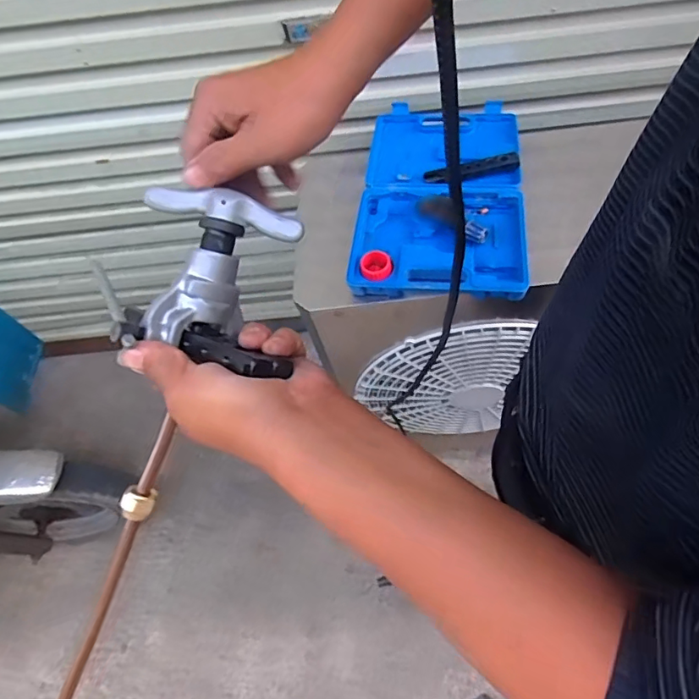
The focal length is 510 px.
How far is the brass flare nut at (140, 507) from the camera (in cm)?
35.5
